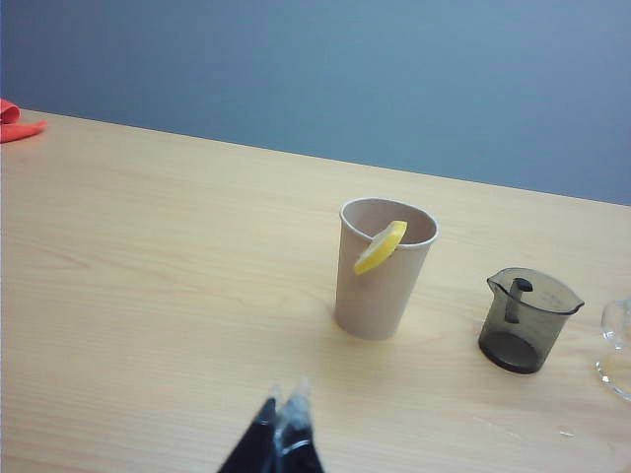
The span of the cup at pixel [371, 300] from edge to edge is 6.0 cm.
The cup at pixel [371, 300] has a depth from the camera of 32.7 cm.
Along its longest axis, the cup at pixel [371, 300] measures 10.9 cm.
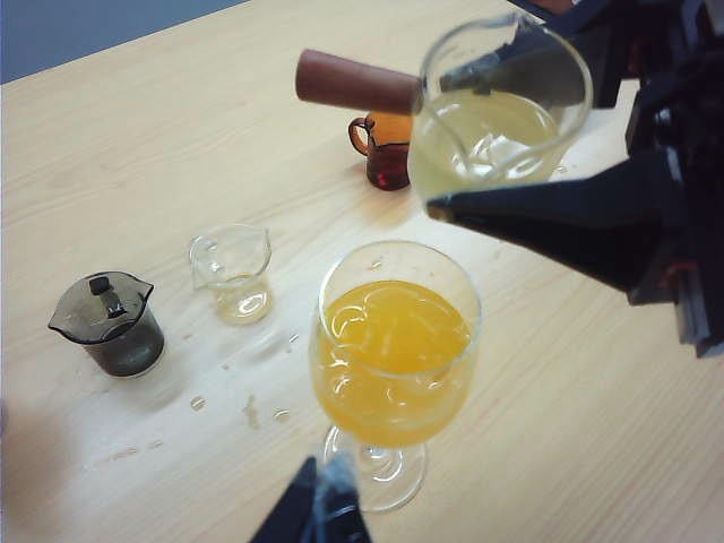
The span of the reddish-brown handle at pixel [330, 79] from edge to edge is 1.7 cm.
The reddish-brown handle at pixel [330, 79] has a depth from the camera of 19.0 cm.
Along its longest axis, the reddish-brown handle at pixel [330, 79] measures 4.6 cm.
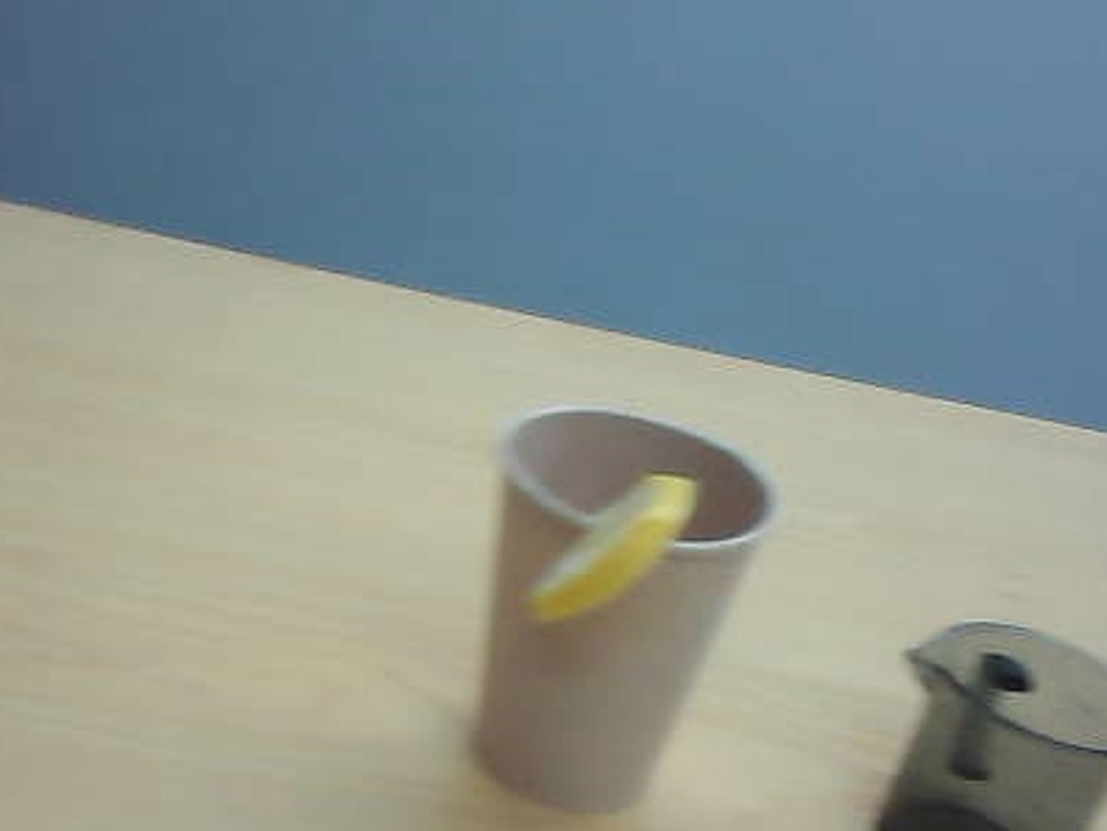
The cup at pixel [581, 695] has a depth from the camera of 32.2 cm.
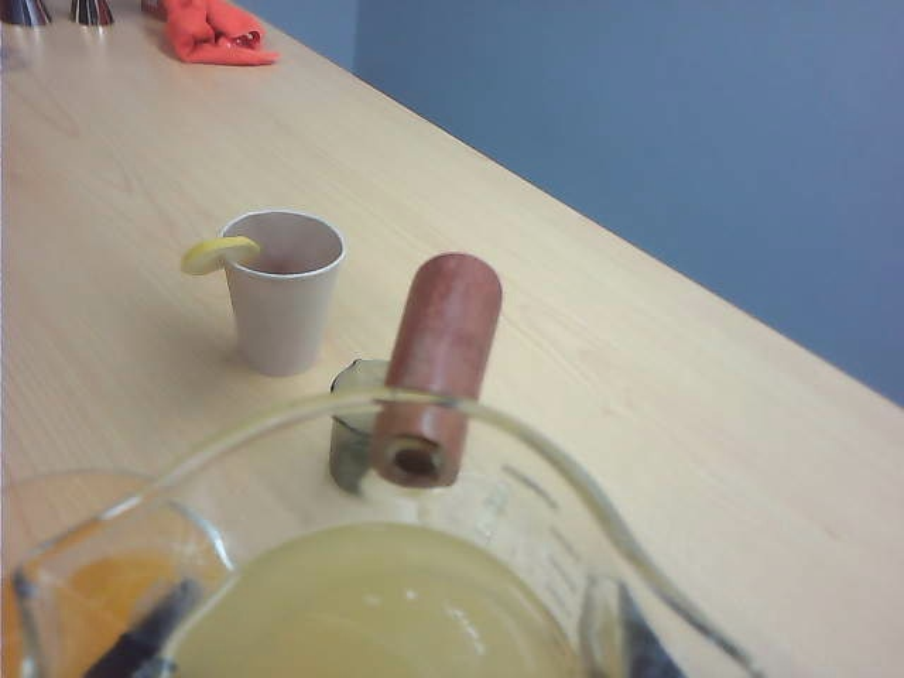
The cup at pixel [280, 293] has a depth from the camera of 38.5 cm.
